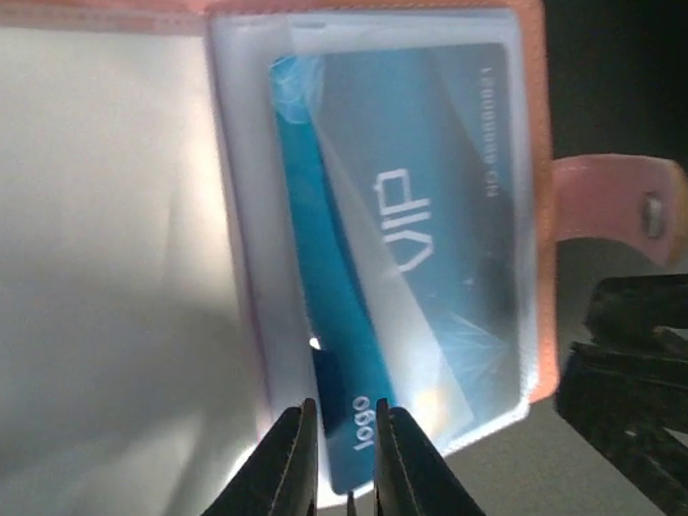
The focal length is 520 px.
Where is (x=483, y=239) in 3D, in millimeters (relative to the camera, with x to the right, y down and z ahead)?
(31, -4, 112)

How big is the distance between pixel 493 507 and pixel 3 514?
0.407 feet

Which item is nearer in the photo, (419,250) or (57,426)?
(57,426)

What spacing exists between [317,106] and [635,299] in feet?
0.269

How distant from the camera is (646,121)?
0.489 ft

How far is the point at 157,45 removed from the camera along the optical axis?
79mm

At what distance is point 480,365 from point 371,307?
35 millimetres

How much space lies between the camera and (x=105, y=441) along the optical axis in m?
0.087

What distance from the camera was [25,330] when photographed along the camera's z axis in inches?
3.08

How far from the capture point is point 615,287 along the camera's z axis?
117mm

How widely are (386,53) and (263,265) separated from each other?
4.5cm

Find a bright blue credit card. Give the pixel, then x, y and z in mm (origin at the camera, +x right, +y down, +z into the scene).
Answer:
(336, 316), at (-1, 11, 98)

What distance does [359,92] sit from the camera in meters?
0.092

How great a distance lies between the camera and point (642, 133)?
14.9 cm

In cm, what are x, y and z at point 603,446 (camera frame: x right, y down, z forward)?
(5.1, 3.7, 10.0)

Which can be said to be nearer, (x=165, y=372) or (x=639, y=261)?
(x=165, y=372)

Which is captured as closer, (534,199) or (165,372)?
(165,372)

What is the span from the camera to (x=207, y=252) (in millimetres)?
88
